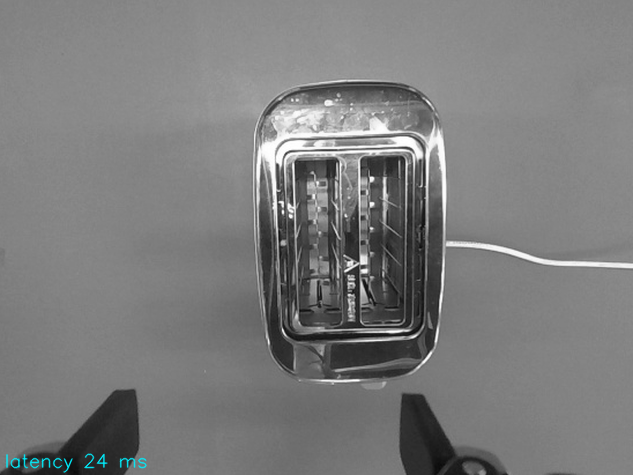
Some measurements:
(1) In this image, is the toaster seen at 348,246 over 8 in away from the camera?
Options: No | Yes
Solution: Yes
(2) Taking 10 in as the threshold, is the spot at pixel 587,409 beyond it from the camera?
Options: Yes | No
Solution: Yes
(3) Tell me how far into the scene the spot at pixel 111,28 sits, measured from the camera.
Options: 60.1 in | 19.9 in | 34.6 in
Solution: 19.9 in
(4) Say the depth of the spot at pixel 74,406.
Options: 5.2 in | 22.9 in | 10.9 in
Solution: 22.9 in
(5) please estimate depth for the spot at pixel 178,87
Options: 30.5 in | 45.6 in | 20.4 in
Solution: 20.4 in
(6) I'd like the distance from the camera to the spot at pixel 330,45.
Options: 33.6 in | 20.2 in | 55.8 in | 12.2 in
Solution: 20.2 in
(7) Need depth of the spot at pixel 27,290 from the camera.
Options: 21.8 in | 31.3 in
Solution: 21.8 in
